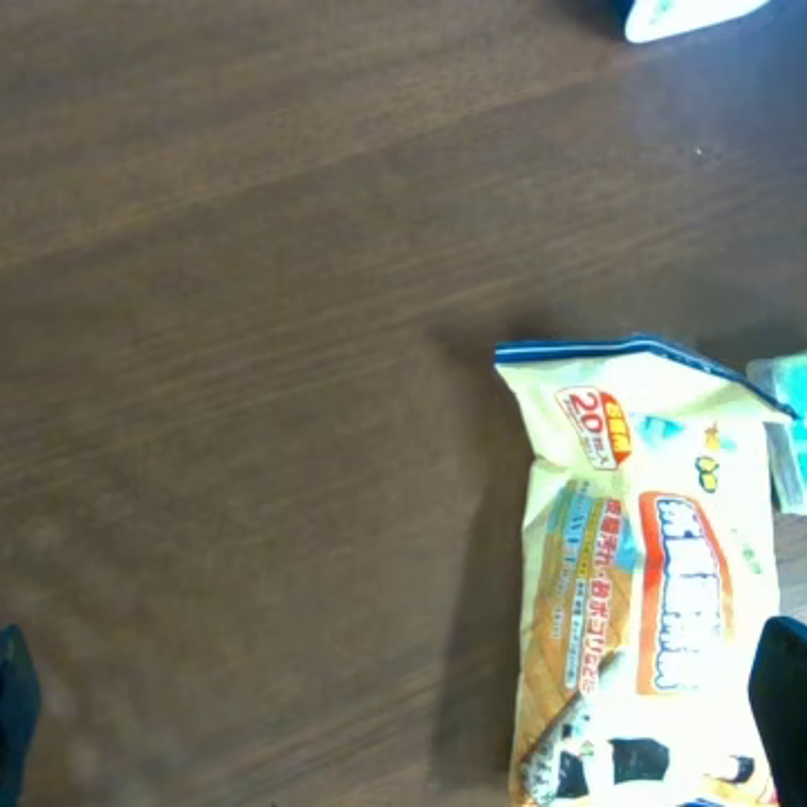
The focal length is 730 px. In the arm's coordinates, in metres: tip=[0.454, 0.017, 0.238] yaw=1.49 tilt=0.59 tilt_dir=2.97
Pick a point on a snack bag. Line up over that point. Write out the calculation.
Snack bag: pixel (648, 586)
Spot straight below the gripper: (365, 546)
Gap right in the picture ~ 0.114 m
Gap up in the picture ~ -0.012 m
Picture right, in the arm's axes = (cos(yaw), sin(yaw)) = (cos(1.49), sin(1.49)) = (0.081, 0.997)
Picture up, in the arm's axes = (-sin(yaw), cos(yaw)) = (-0.997, 0.081)
Move = gap right * picture right + gap up * picture up = 0.114 * (0.081, 0.997) + (-0.012) * (-0.997, 0.081) = (0.021, 0.113) m
Target = tip + move = (0.454, 0.017) + (0.021, 0.113) = (0.475, 0.130) m
Length of the move = sqrt(0.021**2 + 0.113**2) = 0.115 m
Lined up before moving (within 0.02 m)? 0.115 >= 0.02, so no
